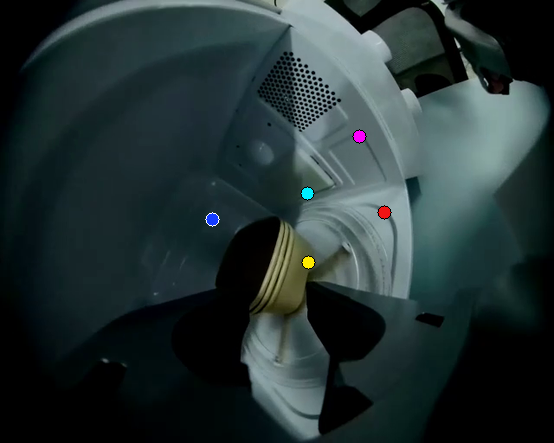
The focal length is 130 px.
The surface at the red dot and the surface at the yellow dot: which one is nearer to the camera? The surface at the red dot.
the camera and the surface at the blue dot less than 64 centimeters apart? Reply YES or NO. YES.
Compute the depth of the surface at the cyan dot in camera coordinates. 19.7 centimeters.
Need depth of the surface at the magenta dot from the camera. 9.4 centimeters.
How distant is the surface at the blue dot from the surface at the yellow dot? 21.5 centimeters.
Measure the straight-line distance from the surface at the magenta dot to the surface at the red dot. 8.6 centimeters.
